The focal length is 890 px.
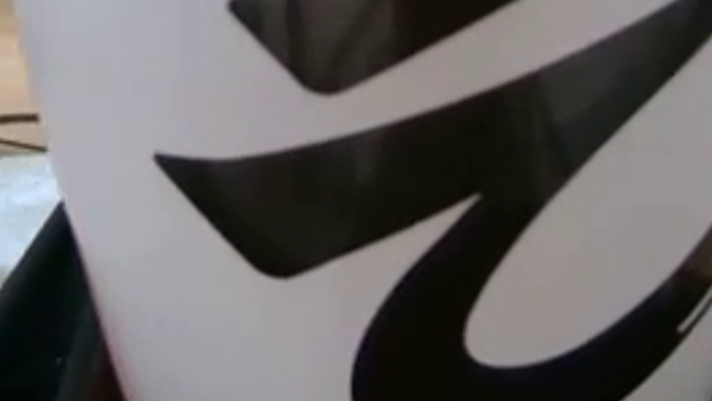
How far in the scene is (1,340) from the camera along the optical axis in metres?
0.088

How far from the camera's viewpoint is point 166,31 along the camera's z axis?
0.056 metres

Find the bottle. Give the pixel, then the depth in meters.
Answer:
(448, 147), 0.058 meters

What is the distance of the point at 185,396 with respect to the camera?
0.248ft

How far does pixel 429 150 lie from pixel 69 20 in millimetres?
26

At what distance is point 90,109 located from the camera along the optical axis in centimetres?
6.3

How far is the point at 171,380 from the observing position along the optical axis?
76mm

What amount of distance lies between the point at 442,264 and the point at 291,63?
0.71 inches

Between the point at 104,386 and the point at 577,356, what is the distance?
0.046m

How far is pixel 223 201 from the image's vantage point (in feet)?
0.204

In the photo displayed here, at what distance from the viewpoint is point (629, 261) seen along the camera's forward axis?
0.065m

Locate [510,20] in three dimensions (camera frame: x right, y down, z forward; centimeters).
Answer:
(0.9, -1.1, 5.4)

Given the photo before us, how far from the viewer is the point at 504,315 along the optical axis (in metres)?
0.065

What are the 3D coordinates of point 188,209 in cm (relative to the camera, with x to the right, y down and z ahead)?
(-1.2, 0.1, 6.4)
